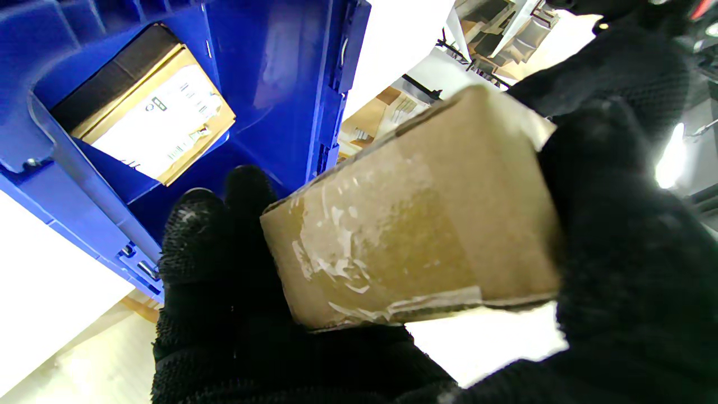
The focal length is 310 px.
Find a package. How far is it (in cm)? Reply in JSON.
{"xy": [415, 239], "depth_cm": 7.2}
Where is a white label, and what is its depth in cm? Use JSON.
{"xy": [158, 131], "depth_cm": 26.7}
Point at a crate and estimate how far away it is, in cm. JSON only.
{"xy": [275, 48], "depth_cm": 25.4}
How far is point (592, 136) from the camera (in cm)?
6.3
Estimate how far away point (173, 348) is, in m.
0.095
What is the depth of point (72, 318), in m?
0.382
